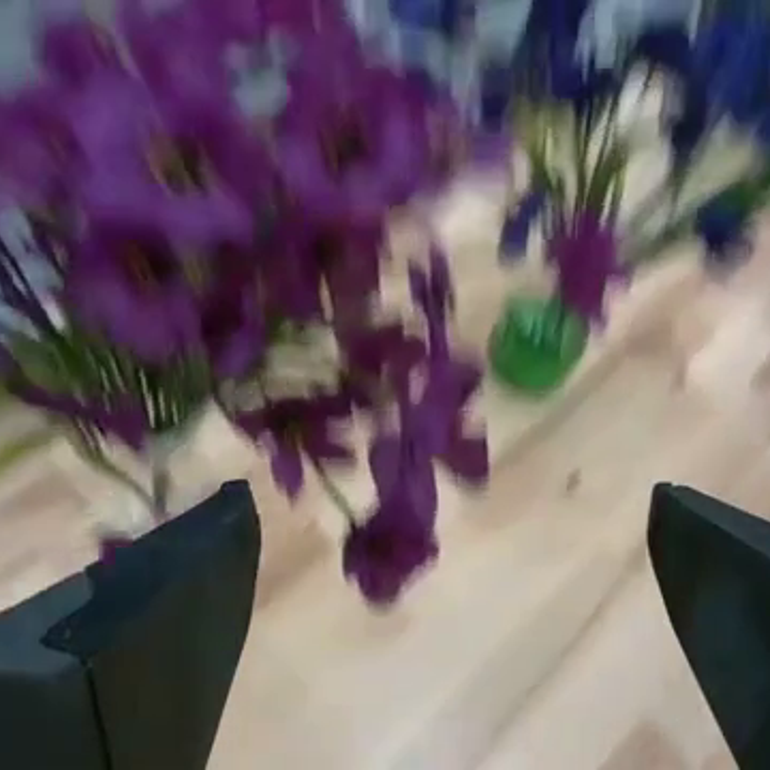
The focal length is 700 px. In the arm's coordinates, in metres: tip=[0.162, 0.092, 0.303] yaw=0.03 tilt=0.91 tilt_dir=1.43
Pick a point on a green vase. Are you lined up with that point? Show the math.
Green vase: pixel (540, 339)
Spot straight below the gripper: (294, 720)
Offset right in the picture ≈ 0.150 m
Offset up in the picture ≈ 0.242 m
Picture right, in the arm's axes = (cos(yaw), sin(yaw)) = (cos(0.03), sin(0.03)) = (1.000, 0.030)
Picture up, in the arm's axes = (-sin(yaw), cos(yaw)) = (-0.030, 1.000)
Move = offset right * picture right + offset up * picture up = 0.150 * (1.000, 0.030) + 0.242 * (-0.030, 1.000) = (0.143, 0.246) m
Target = tip + move = (0.162, 0.092) + (0.143, 0.246) = (0.305, 0.338) m
Length of the move = sqrt(0.143^2 + 0.246^2) = 0.285 m
Lined up (within 0.02 m)? 0.285 >= 0.02, so no
